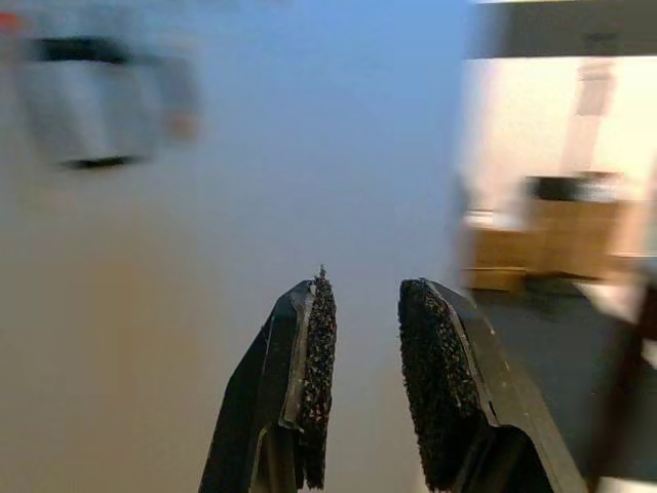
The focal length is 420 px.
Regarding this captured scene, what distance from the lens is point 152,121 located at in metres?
0.308

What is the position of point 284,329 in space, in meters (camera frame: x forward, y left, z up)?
(0.081, 0.009, -0.017)

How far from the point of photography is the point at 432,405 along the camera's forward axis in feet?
0.260

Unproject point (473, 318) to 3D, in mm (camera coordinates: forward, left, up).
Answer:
(83, -29, -15)

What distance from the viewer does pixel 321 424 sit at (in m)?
0.073

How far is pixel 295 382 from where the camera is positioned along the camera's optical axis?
0.236ft

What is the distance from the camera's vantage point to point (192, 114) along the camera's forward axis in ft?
0.981

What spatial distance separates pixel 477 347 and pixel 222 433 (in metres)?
0.047

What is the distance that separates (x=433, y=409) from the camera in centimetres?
7.9

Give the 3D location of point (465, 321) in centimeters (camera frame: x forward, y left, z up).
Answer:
(8.2, -2.7, -1.5)

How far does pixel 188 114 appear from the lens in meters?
0.300

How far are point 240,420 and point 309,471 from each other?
16 millimetres

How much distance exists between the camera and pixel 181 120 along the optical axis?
302 millimetres

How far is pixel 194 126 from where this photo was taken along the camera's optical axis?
30.2cm
